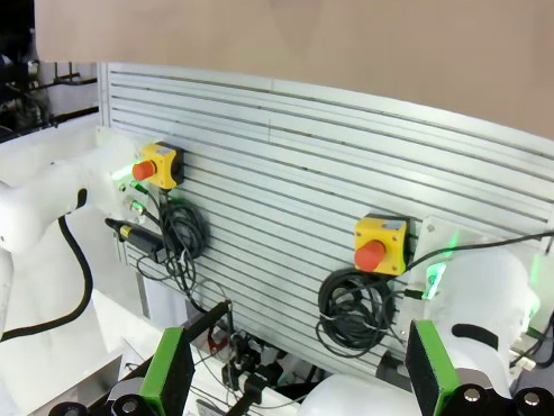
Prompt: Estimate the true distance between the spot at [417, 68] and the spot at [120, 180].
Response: About 0.687m.

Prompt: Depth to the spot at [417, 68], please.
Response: About 0.401m.

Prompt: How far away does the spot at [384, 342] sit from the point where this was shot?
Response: About 0.706m.

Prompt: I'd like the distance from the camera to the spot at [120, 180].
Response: About 0.868m.

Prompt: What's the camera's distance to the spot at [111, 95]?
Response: About 0.922m.

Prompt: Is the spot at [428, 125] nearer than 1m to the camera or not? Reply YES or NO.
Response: YES.

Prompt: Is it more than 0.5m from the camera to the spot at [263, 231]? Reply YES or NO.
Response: YES.

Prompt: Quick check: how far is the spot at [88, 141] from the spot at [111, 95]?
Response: About 0.342m.

